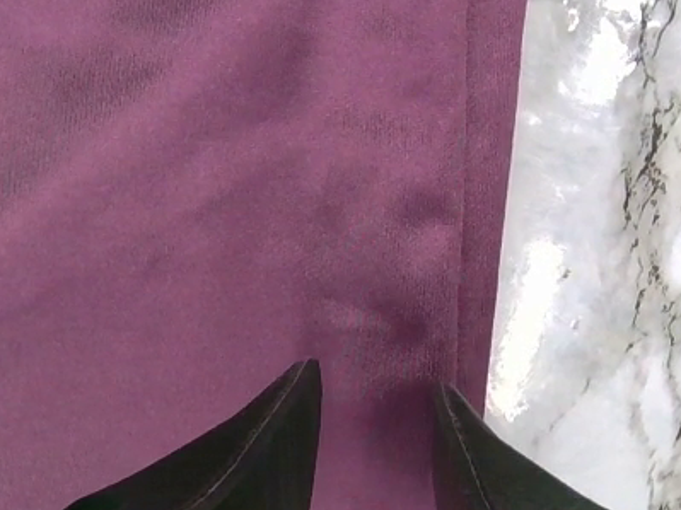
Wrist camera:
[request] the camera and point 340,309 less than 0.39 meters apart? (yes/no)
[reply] Yes
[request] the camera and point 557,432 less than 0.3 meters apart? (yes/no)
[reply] Yes
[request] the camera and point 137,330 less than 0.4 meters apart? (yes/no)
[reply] Yes
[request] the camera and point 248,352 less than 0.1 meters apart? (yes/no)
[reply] No
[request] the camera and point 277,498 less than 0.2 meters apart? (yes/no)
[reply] Yes
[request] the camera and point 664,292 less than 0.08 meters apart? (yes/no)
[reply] No
